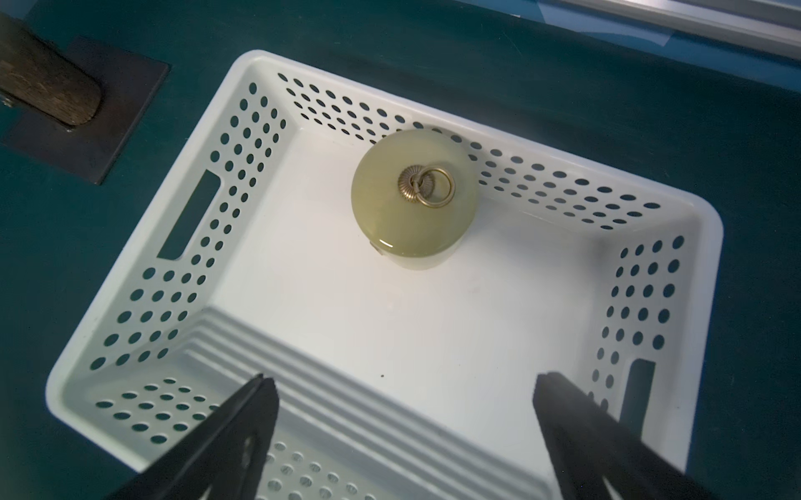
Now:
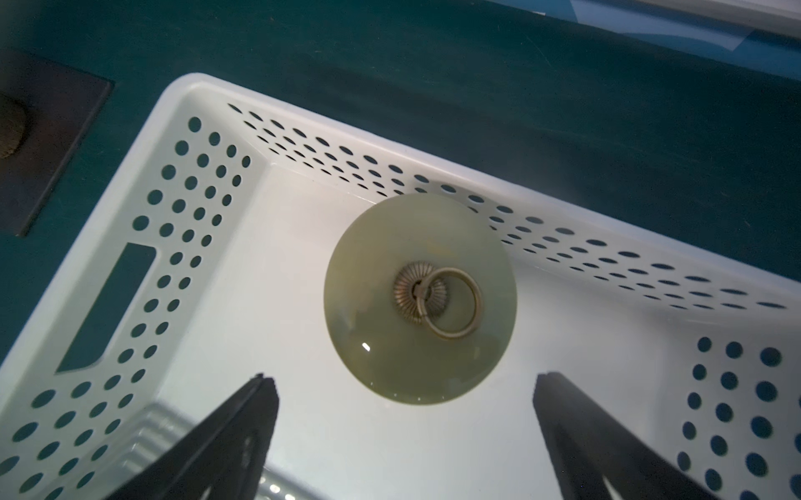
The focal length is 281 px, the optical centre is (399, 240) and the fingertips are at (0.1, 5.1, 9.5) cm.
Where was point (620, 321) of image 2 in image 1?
[563, 248]
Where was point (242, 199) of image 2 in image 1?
[278, 155]
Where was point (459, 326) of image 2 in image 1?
[440, 199]
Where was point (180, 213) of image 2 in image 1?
[238, 155]
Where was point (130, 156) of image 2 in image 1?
[211, 105]
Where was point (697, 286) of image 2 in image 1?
[626, 204]
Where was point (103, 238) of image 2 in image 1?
[192, 163]
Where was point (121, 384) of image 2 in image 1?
[191, 282]
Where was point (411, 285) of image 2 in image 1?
[409, 178]
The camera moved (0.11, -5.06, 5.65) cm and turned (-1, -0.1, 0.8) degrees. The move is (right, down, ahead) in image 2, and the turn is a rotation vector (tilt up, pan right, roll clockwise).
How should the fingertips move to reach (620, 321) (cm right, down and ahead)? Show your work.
Match in image 1: (563, 248)
Lens distortion: small
Without the rotation = (563, 248) rotated by (1, 0.1, -0.8) degrees = (564, 241)
Shift in y = 241 - 321 = -80 px
Pixels from centre = 241 - 240 = 1 px
Depth = (focal length * move down - pixels from centre * move ahead) / shift = (281 * (-5.06) - 1 * 5.65) / (-80) = (-1421.86 - 5.65) / (-80) = -1427.51 / (-80) = 17.8 cm
Right of the camera ≈ 14.0 cm
Down from the camera ≈ 4.8 cm
From the fingertips = (right, down, depth) - fingertips = (14.0, 4.8, 17.8) - (0.1, 5.1, 9.5) = (13.9, -0.3, 8.3) cm
If I closed now, would that point be between the fingertips? no
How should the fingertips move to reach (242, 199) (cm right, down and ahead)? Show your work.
Match in image 1: (278, 155)
Lens distortion: small, but non-square pixels can throw off triangulation
Depth by eye ≈ 20.6 cm
Right of the camera ≈ -11.5 cm
Down from the camera ≈ -2.7 cm
From the fingertips = (right, down, depth) - fingertips = (-11.5, -2.7, 20.6) - (0.1, 5.1, 9.5) = (-11.6, -7.8, 11.1) cm
If I closed now, would that point be between the fingertips? no
